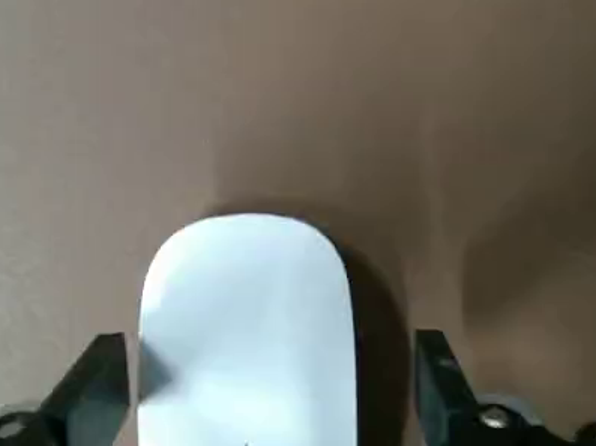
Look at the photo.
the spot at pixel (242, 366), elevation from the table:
2.0 cm
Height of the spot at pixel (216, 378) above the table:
2.0 cm
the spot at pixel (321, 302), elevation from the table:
1.7 cm
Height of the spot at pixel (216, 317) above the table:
1.8 cm
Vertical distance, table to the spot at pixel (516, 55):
0.0 cm
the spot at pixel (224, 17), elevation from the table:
0.0 cm
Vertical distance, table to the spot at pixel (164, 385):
1.9 cm
